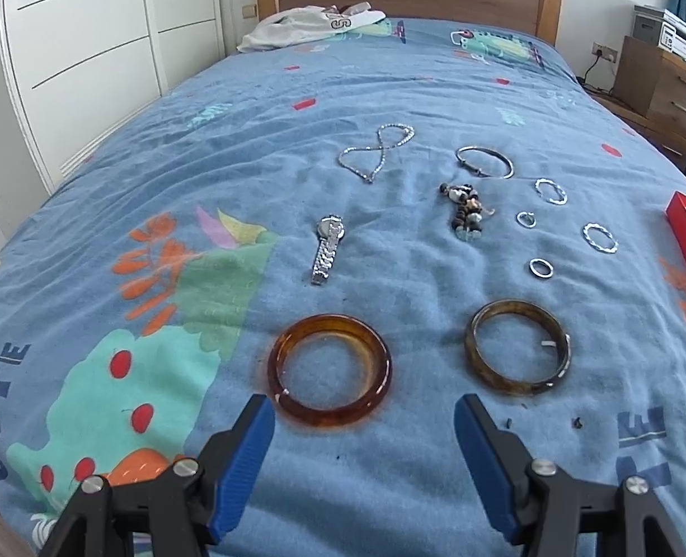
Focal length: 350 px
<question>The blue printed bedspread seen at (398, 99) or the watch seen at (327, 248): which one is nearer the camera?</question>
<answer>The watch is nearer.</answer>
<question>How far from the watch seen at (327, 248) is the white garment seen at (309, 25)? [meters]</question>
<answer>The distance is about 1.356 m.</answer>
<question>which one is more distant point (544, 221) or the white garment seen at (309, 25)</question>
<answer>The white garment seen at (309, 25) lies farther out.</answer>
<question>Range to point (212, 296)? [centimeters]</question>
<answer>Roughly 24.9 cm.</answer>
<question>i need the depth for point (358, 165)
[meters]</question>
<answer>Point (358, 165) sits about 0.354 m away.</answer>
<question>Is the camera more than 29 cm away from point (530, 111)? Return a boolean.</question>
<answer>true</answer>
